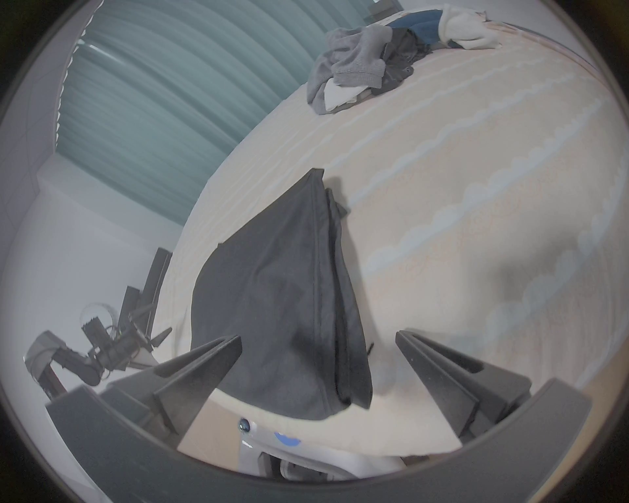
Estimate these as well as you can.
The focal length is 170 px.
How far is the spot at column 429, row 288 from where the picture was taken in cm? No need to be exact.
9 cm.
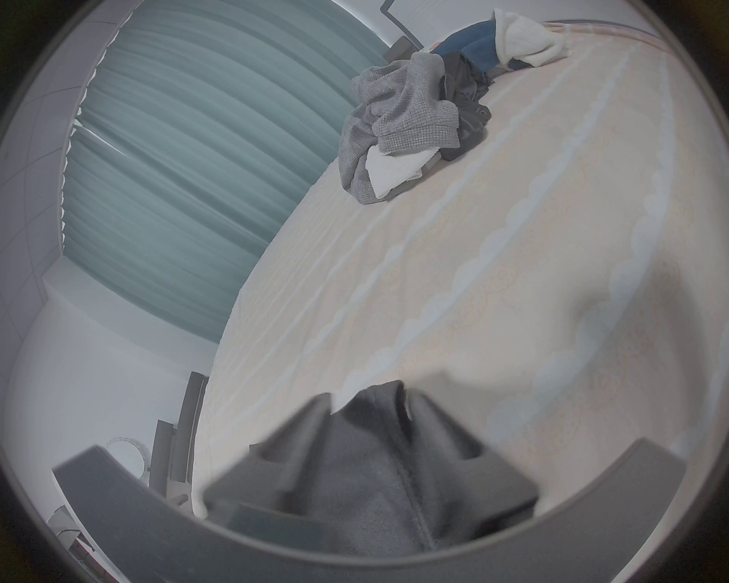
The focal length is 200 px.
How far is the spot at column 507, row 233 from where the picture was taken in cm? No need to be exact.
11 cm.
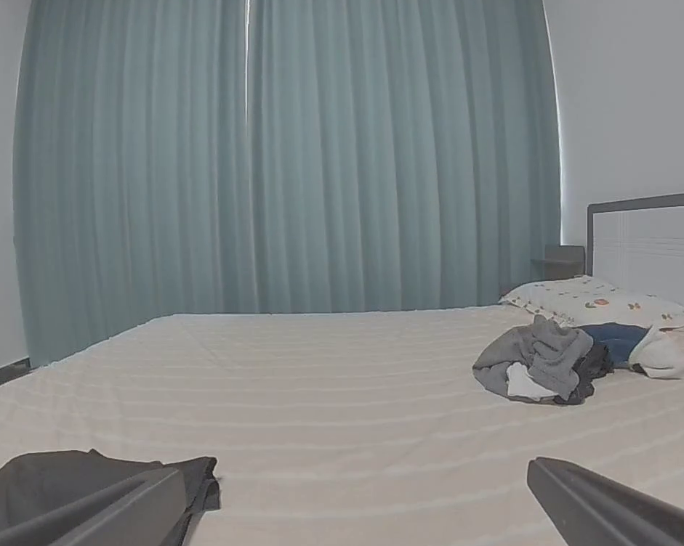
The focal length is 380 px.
How far is the spot at column 629, row 105 from where the picture was taken in cm? No need to be exact.
125 cm.
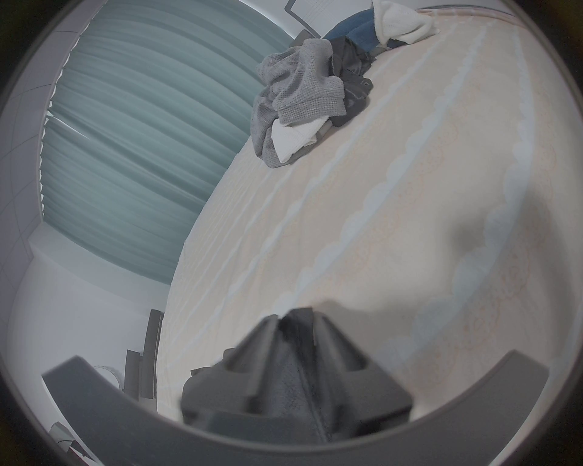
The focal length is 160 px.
How far is the spot at column 255, row 214 from where the picture was taken in cm? No need to be exact.
25 cm.
